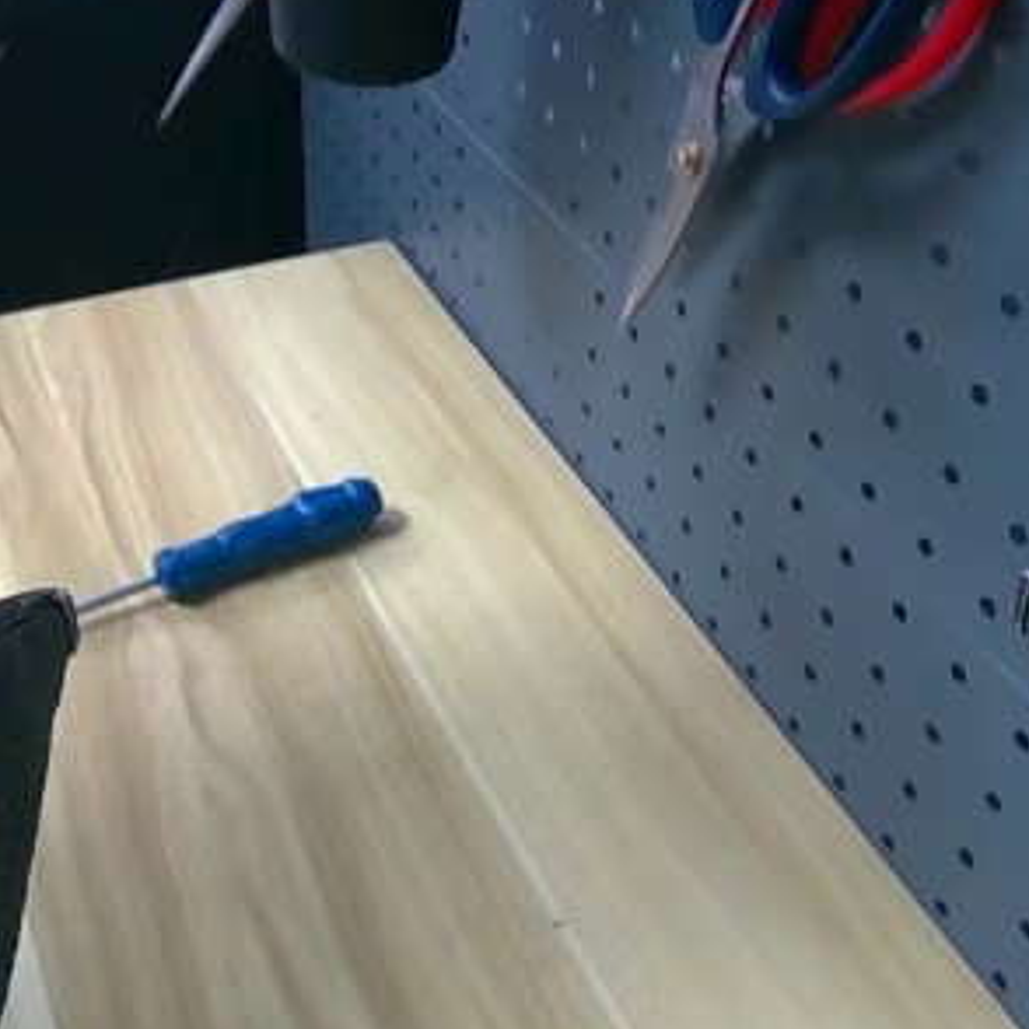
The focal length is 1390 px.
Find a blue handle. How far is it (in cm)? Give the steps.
Pixel: (320, 519)
Edge pixels: (161, 583), (378, 496)
Size in pixels = √((378 - 161)² + (583 - 496)²) = 234 px
Actual size ≈ 8.5 cm
Distance = focal length × actual size / size in pixels = 1390 × 8.5 / 234 = 50.5 cm
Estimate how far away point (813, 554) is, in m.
0.393
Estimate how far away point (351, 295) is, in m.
0.633
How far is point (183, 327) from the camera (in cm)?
61.2
